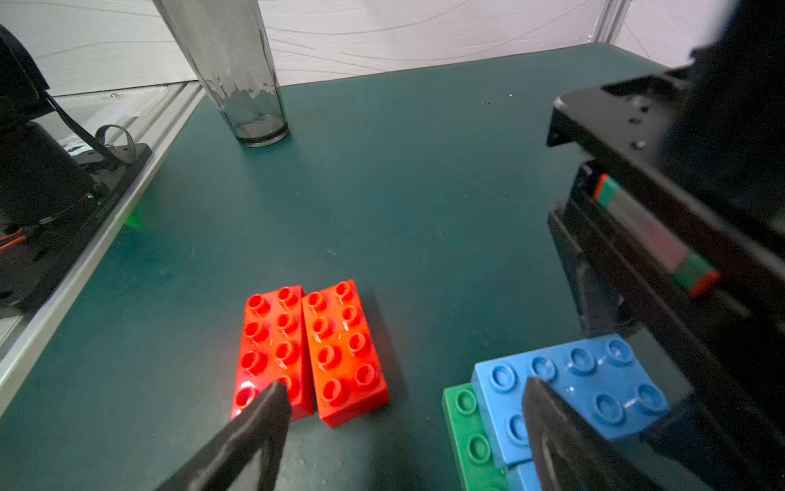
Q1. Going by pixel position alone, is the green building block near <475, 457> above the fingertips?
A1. No.

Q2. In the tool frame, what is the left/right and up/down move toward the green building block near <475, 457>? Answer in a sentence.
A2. Before approaching the green building block near <475, 457>, the arm must first move 3.3 cm to the right and 3.7 cm down.

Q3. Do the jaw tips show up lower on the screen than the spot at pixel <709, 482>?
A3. No.

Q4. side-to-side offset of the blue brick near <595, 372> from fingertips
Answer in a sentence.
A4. Centering the tool tip on the blue brick near <595, 372> calls for a sideways translation of 8.3 cm to the right.

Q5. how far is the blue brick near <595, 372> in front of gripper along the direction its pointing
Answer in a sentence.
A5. Ignoring sideways offset, the blue brick near <595, 372> is ahead of the fingertips along the approach axis by 1.8 cm.

